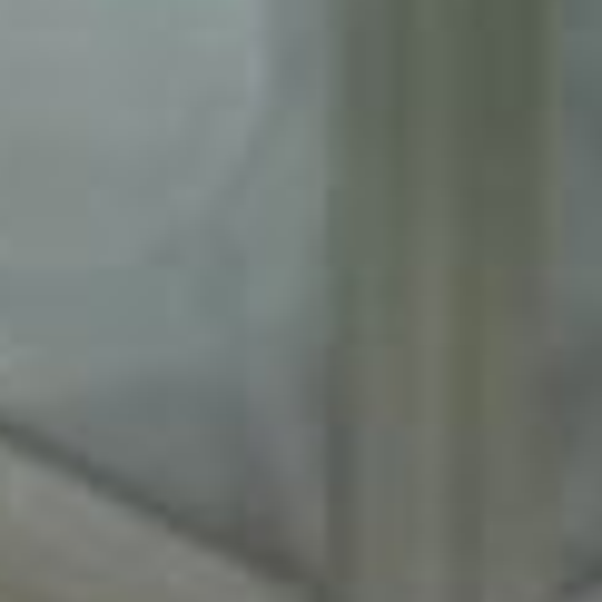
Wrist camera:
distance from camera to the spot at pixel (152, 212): 3 in.
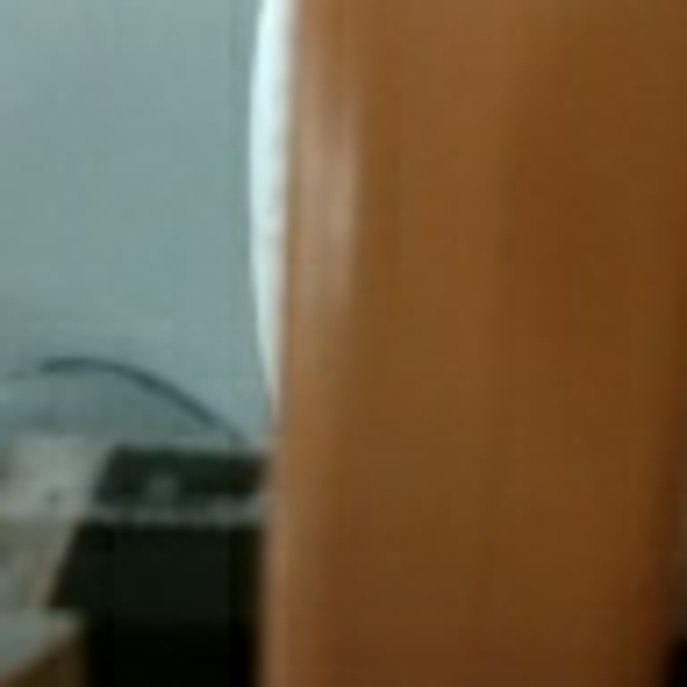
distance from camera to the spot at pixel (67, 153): 11 in.
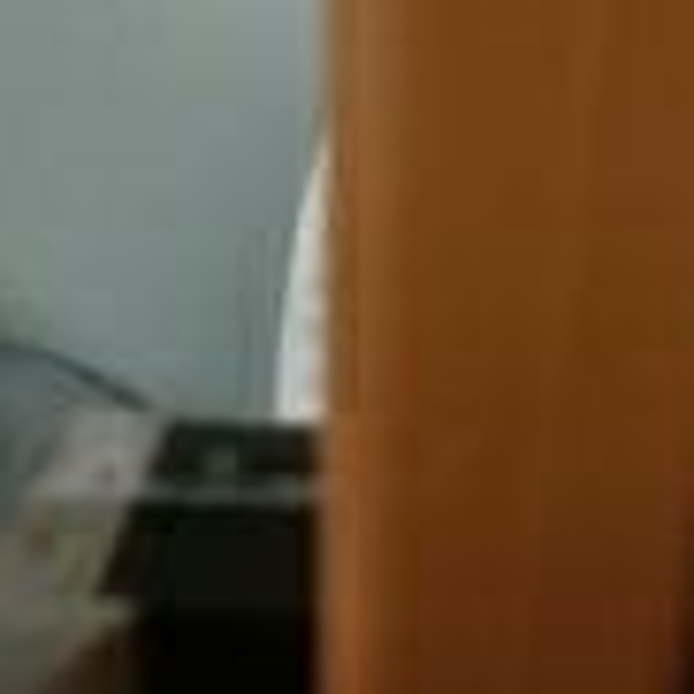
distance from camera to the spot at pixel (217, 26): 10 in.
